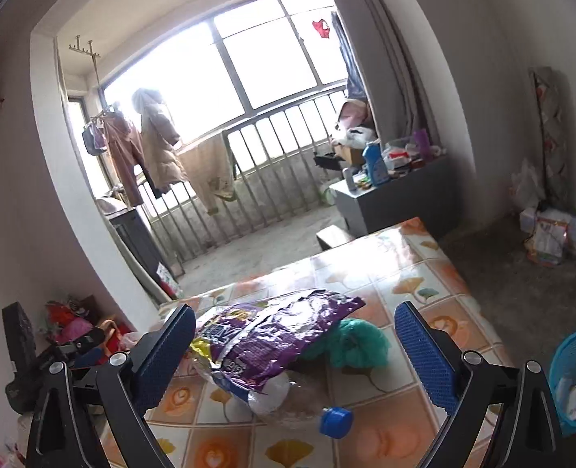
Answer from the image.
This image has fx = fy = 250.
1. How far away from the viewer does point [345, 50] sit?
Around 153 cm.
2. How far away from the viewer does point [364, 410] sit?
Around 19 cm.
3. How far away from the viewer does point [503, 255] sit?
Around 79 cm.
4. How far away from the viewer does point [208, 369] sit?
Around 24 cm.
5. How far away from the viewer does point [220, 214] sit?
Around 251 cm.
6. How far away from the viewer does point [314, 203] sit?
Around 248 cm.
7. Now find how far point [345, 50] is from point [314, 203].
It comes to 149 cm.
